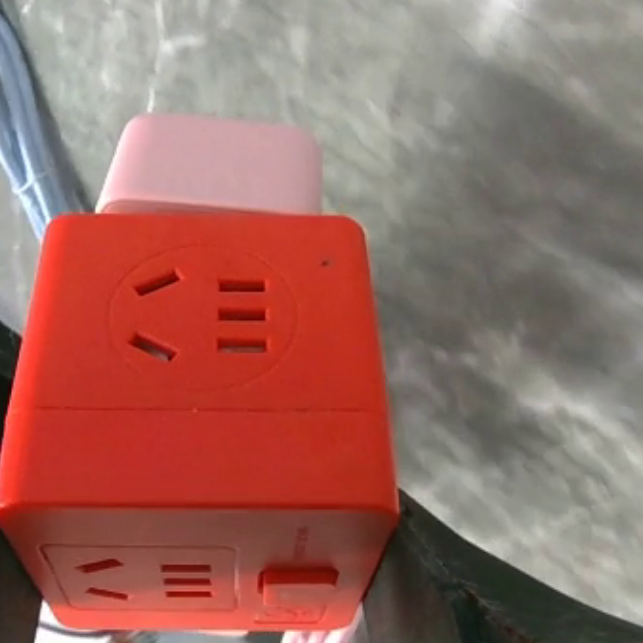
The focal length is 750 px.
Before I pick it up, is the red cube plug wider than 2cm?
Yes.
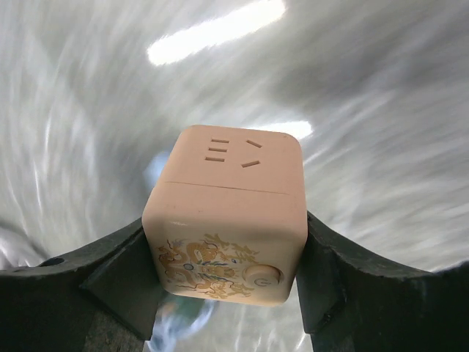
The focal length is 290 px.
Before I pick it up, is the peach cube wider than 4cm?
Yes.
